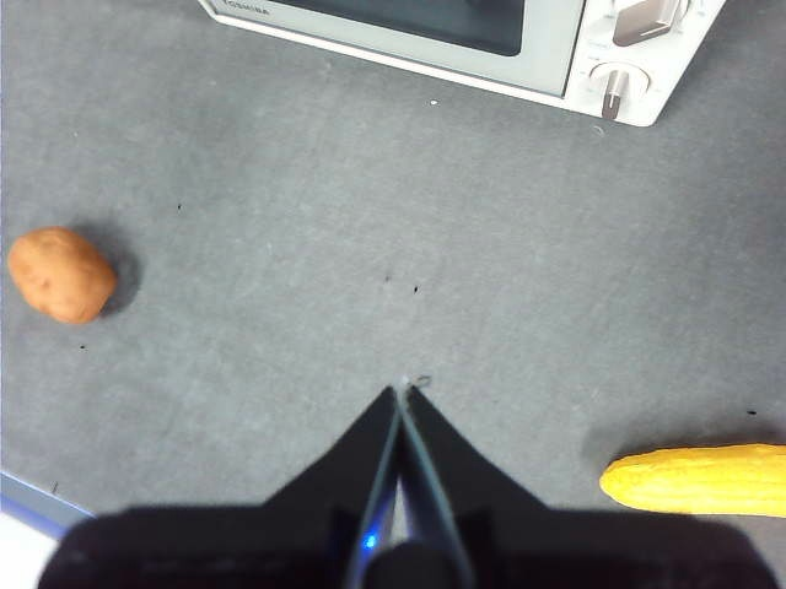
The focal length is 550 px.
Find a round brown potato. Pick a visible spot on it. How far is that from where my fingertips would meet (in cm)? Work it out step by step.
Where the fingertips would meet: pixel (402, 399), depth ~ 13.4 cm
Round brown potato: pixel (66, 281), depth ~ 41.6 cm
Ahead = object depth - fingertip depth = 41.6 - 13.4 = 28.2 cm
Right of the fingertips ~ -25.1 cm
Down from the fingertips ~ -3.4 cm
Distance = sqrt(ahead**2 + right**2 + down**2) = sqrt(28.2**2 + (-25.1)**2 + (-3.4)**2) = 37.9 cm
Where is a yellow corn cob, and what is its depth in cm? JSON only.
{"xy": [727, 479], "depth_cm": 34.4}
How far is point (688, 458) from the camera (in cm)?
35.5
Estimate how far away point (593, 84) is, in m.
0.364
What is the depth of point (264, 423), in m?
0.429
